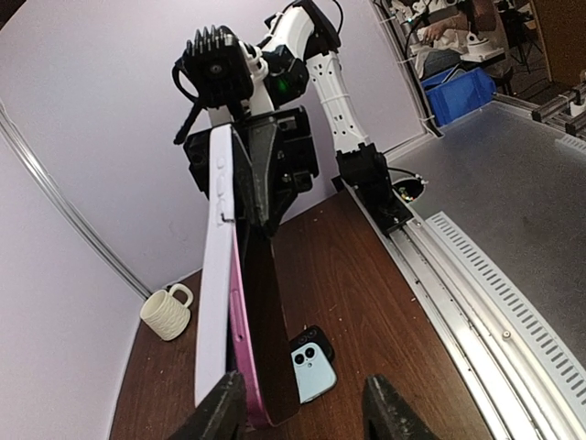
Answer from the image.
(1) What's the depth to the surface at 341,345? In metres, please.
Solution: 0.439
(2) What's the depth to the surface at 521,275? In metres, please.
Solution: 0.354
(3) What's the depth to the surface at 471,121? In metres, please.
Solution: 0.719
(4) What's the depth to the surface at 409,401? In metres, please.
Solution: 0.320
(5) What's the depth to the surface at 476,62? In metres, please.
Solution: 1.011
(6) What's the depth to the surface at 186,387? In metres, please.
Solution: 0.518
